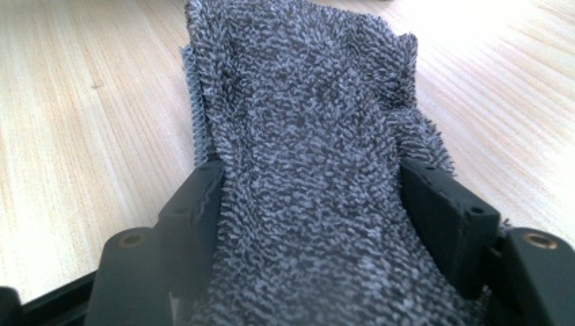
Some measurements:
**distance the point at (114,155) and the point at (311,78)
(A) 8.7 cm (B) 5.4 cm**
(A)

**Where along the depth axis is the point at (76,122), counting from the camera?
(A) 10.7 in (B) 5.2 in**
(B)

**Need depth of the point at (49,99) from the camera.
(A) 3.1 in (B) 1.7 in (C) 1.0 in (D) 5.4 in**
(D)

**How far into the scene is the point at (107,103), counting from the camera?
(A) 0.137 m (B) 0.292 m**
(A)

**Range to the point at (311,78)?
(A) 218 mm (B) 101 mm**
(B)

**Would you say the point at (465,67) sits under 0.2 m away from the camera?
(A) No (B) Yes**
(B)

